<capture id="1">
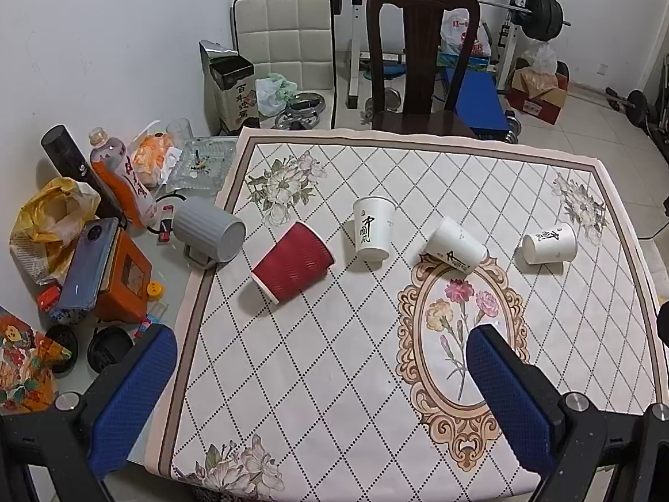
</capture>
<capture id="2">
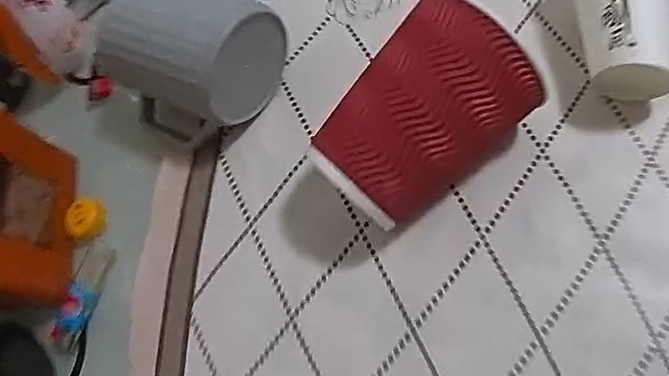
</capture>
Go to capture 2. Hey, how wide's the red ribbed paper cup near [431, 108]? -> About 77 millimeters.
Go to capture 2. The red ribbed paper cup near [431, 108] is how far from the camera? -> I'd say 231 millimeters.
